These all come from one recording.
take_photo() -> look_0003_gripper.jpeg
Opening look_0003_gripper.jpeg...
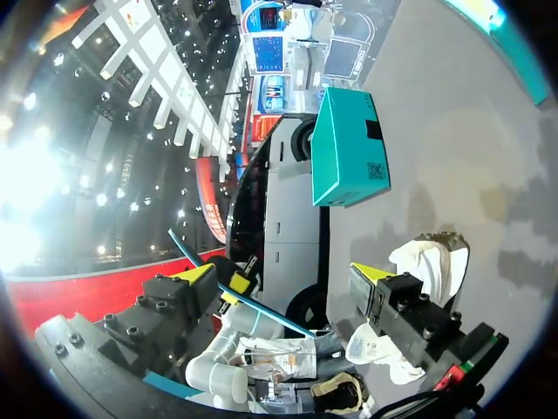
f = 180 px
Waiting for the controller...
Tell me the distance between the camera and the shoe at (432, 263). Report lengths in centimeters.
17
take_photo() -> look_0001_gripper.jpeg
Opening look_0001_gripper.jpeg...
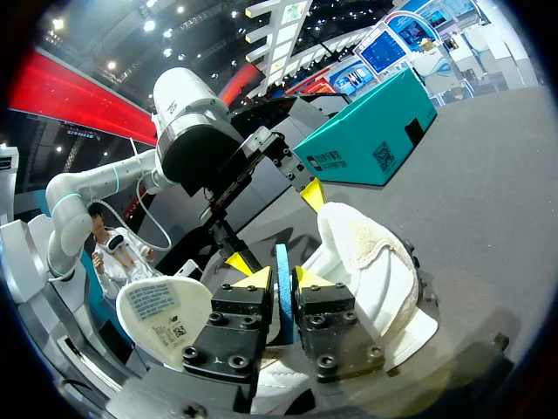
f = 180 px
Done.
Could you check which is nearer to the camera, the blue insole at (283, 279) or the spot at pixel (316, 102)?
blue insole at (283, 279)
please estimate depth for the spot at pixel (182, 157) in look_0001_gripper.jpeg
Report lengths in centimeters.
14
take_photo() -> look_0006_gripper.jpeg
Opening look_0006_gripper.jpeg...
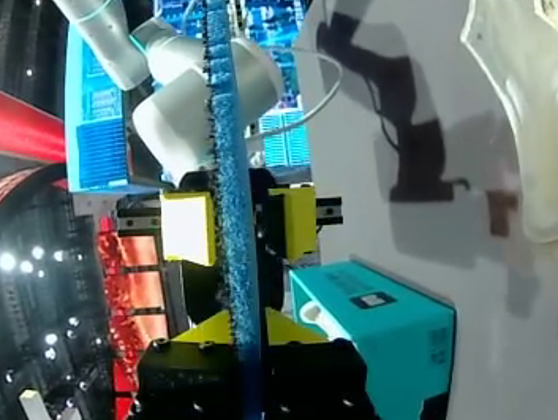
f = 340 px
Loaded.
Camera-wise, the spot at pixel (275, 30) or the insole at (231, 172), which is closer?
insole at (231, 172)
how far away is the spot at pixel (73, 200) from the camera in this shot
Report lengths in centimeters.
561
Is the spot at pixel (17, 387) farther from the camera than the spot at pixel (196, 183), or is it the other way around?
spot at pixel (17, 387)
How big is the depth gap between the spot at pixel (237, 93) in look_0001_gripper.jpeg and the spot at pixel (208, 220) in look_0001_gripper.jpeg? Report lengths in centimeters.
518
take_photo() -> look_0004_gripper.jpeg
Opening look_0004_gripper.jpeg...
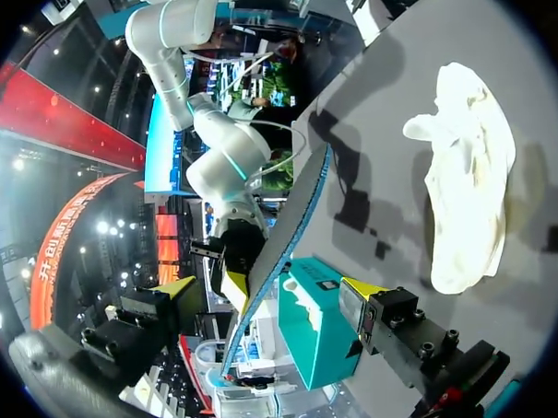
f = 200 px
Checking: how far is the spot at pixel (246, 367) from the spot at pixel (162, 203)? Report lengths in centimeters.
567
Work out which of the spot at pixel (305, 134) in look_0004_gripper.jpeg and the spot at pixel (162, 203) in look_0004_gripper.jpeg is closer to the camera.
spot at pixel (305, 134) in look_0004_gripper.jpeg
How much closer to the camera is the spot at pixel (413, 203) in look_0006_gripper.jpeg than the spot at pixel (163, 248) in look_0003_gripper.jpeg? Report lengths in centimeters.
481
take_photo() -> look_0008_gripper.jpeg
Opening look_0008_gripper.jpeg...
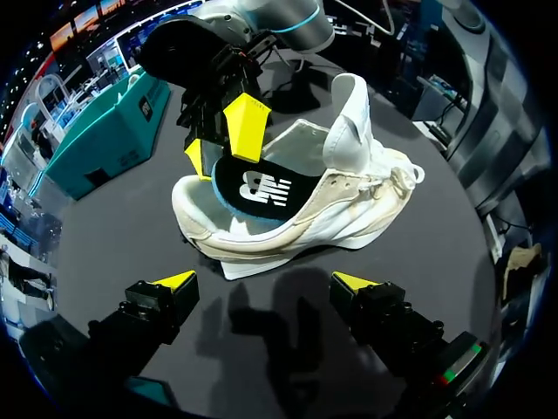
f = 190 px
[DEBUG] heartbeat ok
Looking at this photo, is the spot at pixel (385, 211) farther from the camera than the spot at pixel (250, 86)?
yes
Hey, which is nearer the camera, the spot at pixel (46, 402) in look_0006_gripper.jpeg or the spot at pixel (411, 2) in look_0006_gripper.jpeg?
spot at pixel (411, 2) in look_0006_gripper.jpeg
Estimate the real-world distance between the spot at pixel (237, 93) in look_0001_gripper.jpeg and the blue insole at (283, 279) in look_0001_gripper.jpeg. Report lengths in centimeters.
663
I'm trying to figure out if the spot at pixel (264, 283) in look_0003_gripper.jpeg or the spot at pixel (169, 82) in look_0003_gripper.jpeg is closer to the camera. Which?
spot at pixel (264, 283) in look_0003_gripper.jpeg
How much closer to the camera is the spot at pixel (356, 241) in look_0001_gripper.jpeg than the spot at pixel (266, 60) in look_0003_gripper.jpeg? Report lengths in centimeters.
531
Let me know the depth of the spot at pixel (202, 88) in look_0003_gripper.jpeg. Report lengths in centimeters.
601
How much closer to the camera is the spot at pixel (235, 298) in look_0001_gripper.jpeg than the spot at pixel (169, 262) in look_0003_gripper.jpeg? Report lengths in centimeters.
530
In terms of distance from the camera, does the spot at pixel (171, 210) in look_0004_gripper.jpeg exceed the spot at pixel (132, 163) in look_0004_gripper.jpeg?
yes
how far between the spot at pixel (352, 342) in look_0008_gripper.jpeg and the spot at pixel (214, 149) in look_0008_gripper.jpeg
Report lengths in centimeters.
24
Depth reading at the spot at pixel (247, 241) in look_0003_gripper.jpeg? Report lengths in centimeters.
268
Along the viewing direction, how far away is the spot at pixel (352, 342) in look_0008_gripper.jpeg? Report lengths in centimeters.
15
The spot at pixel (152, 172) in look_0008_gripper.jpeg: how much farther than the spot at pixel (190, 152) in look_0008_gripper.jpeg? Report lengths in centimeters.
14
